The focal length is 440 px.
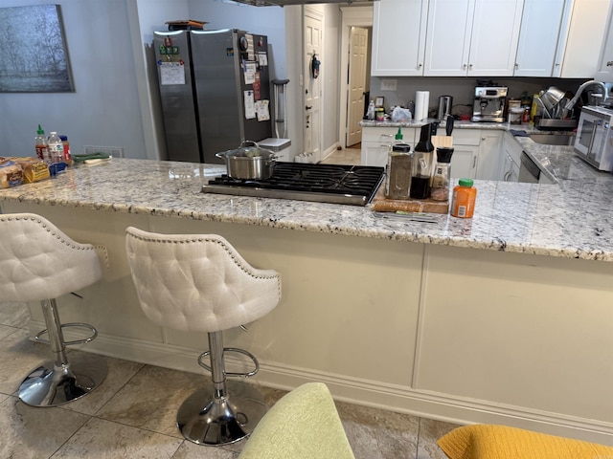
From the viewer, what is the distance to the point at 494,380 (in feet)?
5.81

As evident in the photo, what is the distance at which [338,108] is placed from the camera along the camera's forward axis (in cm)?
769

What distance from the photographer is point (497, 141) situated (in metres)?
4.00

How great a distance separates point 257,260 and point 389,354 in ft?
2.28

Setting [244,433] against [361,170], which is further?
[361,170]

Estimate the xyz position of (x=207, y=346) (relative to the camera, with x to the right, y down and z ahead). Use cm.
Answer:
(-49, 58, 216)

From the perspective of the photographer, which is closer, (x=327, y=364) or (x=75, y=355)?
(x=327, y=364)

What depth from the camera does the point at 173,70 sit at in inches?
158

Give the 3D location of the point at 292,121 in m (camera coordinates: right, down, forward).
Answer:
(-0.17, -1.30, 5.30)

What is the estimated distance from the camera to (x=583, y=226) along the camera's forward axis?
155 cm

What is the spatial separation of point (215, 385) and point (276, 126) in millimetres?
3499

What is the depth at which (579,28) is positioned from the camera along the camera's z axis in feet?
11.7

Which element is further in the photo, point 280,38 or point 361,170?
point 280,38

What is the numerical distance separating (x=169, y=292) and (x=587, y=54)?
388 centimetres

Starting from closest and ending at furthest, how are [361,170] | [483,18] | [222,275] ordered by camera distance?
[222,275]
[361,170]
[483,18]

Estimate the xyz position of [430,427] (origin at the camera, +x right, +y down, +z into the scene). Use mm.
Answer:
(526, 843, 1857)

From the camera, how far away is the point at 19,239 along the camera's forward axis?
5.49 ft

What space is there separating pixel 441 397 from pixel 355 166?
117 centimetres

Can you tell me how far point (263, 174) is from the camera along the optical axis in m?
2.05

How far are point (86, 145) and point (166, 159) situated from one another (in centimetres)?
93

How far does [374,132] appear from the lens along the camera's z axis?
14.0 feet

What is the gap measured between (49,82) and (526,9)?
4.61m

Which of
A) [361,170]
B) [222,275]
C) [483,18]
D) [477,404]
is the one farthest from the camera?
[483,18]
